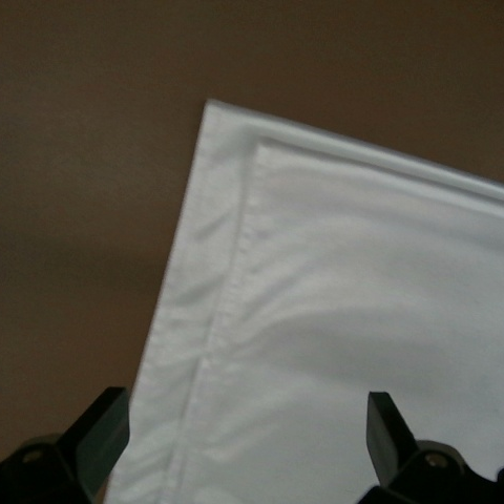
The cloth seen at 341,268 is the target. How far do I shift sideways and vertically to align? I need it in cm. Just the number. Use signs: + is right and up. (6.2, 4.0)
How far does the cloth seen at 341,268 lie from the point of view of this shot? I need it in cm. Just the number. 31.2
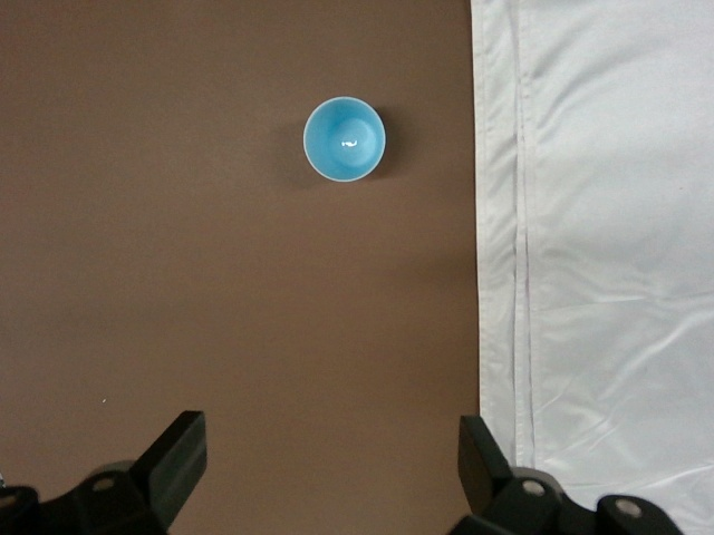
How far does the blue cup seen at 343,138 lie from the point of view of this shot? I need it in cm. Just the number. 47.4
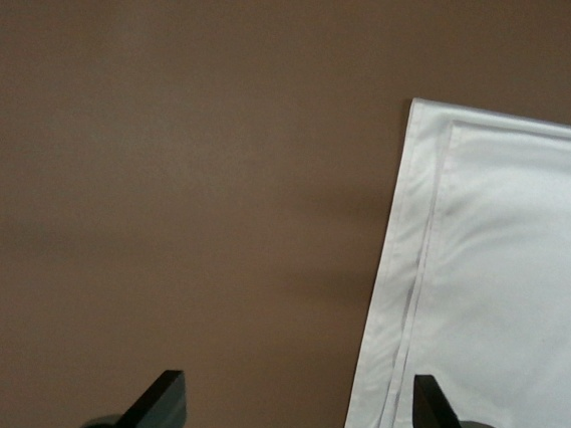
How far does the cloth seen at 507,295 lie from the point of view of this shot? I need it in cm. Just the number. 45.1
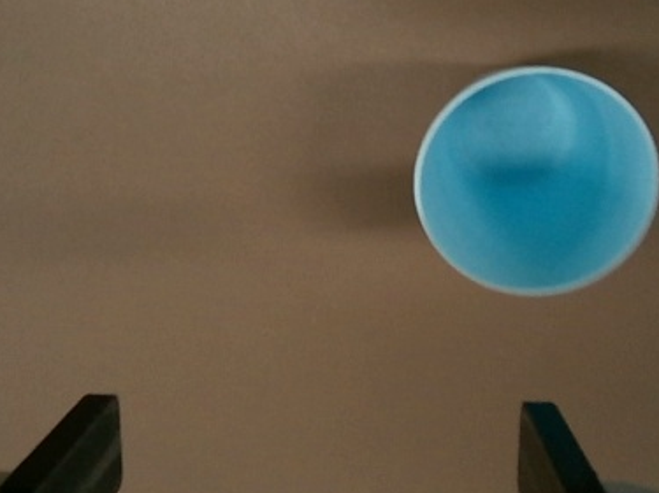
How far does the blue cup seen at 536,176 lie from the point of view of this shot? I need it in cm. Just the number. 30.0
